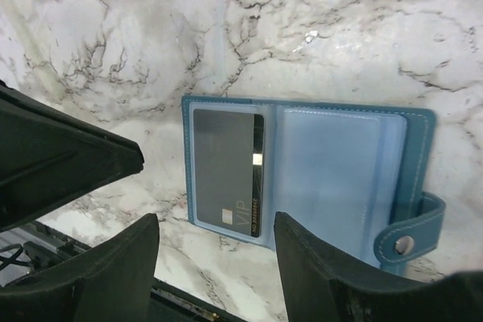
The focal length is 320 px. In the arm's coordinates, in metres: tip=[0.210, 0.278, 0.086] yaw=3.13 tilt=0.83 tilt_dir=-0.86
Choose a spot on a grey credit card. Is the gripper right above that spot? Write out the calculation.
Grey credit card: at (229, 138)
Spot straight below the gripper: (277, 186)
Offset right in the picture: about -0.035 m
Offset up in the picture: about 0.027 m
Picture right, in the arm's axes = (cos(yaw), sin(yaw)) = (cos(3.13), sin(3.13)) = (-1.000, 0.012)
Picture up, in the arm's axes = (-sin(yaw), cos(yaw)) = (-0.012, -1.000)
Move = offset right * picture right + offset up * picture up = -0.035 * (-1.000, 0.012) + 0.027 * (-0.012, -1.000) = (0.035, -0.027) m
Target = tip + move = (0.210, 0.278) + (0.035, -0.027) = (0.245, 0.251) m
Distance to move = sqrt(0.035^2 + (-0.027)^2) = 0.044 m
Lined up (within 0.02 m)? 0.044 >= 0.02, so no
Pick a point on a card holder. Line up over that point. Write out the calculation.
Card holder: at (318, 144)
Spot straight below the gripper: (277, 186)
Offset right in the picture: about 0.025 m
Offset up in the picture: about 0.028 m
Picture right, in the arm's axes = (cos(yaw), sin(yaw)) = (cos(3.13), sin(3.13)) = (-1.000, 0.012)
Picture up, in the arm's axes = (-sin(yaw), cos(yaw)) = (-0.012, -1.000)
Move = offset right * picture right + offset up * picture up = 0.025 * (-1.000, 0.012) + 0.028 * (-0.012, -1.000) = (-0.025, -0.028) m
Target = tip + move = (0.210, 0.278) + (-0.025, -0.028) = (0.185, 0.250) m
Distance to move = sqrt((-0.025)^2 + (-0.028)^2) = 0.038 m
Lined up to begin with (within 0.02 m)? 0.038 >= 0.02, so no
